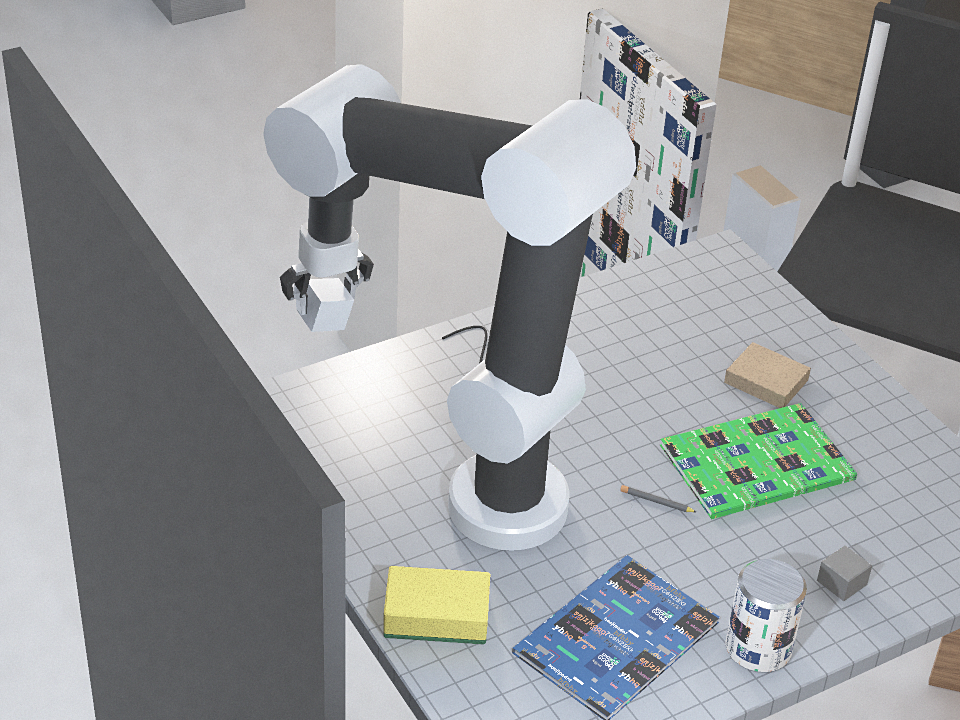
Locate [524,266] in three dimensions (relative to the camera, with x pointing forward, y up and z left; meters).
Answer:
(1.905, 0.097, -0.046)

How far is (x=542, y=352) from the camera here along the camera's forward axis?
198.4 centimetres

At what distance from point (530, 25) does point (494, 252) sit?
49.8 centimetres

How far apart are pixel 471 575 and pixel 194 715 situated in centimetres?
34.2

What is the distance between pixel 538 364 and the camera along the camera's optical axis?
2.00m

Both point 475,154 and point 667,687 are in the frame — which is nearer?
point 475,154

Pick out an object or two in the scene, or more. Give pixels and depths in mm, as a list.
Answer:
- sponge (436, 605): 2025 mm
- cube (327, 305): 2189 mm

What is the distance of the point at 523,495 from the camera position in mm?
2132

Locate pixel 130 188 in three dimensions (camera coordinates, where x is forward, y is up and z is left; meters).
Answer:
(4.285, 0.399, 0.813)

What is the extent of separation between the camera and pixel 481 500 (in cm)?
215.7

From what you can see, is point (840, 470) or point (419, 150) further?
point (840, 470)

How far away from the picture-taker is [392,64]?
325.7 centimetres

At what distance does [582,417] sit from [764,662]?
1.477ft

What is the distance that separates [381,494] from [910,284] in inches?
59.48

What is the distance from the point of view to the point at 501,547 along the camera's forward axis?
2141 millimetres

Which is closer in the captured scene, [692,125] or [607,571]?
[607,571]

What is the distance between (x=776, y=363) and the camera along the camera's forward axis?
7.858 feet

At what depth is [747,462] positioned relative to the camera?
2.27 m
